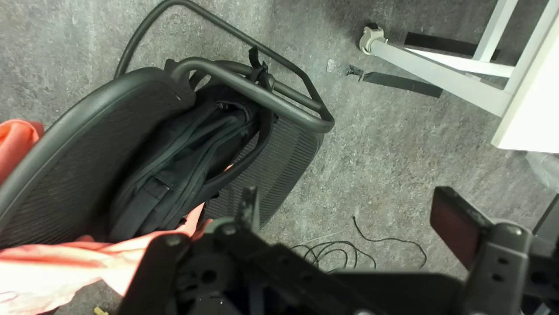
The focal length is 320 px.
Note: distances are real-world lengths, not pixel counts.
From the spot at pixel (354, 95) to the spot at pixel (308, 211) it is 62 centimeters.
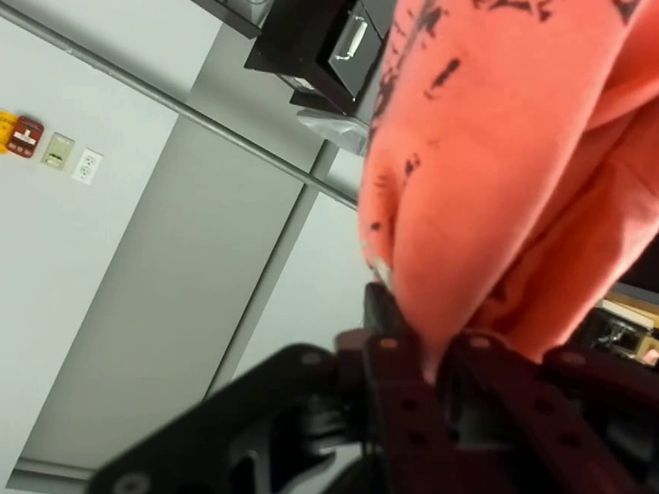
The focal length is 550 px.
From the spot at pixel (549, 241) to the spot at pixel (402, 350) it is 6 centimeters.
